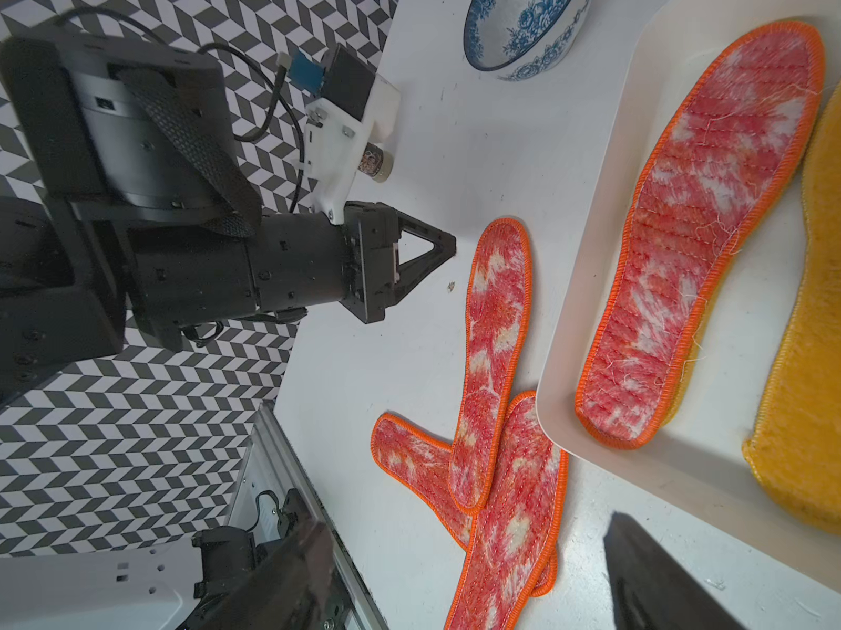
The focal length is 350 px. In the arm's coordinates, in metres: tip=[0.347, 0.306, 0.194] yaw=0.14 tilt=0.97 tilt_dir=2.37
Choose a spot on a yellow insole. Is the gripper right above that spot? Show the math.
Yellow insole: pixel (831, 449)
Where the gripper would land: (614, 475)
Gap right in the picture ~ 0.091 m
Gap up in the picture ~ 0.016 m
Picture right, in the arm's axes = (cos(yaw), sin(yaw)) = (cos(0.14), sin(0.14)) = (0.990, 0.140)
Picture up, in the arm's axes = (-sin(yaw), cos(yaw)) = (-0.140, 0.990)
Move = gap right * picture right + gap up * picture up = 0.091 * (0.990, 0.140) + 0.016 * (-0.140, 0.990) = (0.088, 0.029) m
Target = tip + move = (0.347, 0.306) + (0.088, 0.029) = (0.435, 0.335) m
Distance to move = sqrt(0.088**2 + 0.029**2) = 0.093 m
Lined up (within 0.02 m)? 0.093 >= 0.02, so no
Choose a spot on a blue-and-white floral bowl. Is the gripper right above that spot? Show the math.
Blue-and-white floral bowl: pixel (519, 35)
Where the gripper would land: (614, 475)
Gap right in the picture ~ -0.049 m
Gap up in the picture ~ 0.356 m
Picture right, in the arm's axes = (cos(yaw), sin(yaw)) = (cos(0.14), sin(0.14)) = (0.990, 0.140)
Picture up, in the arm's axes = (-sin(yaw), cos(yaw)) = (-0.140, 0.990)
Move = gap right * picture right + gap up * picture up = -0.049 * (0.990, 0.140) + 0.356 * (-0.140, 0.990) = (-0.098, 0.346) m
Target = tip + move = (0.347, 0.306) + (-0.098, 0.346) = (0.249, 0.652) m
Distance to move = sqrt((-0.098)**2 + 0.346**2) = 0.360 m
Lined up (within 0.02 m)? 0.360 >= 0.02, so no
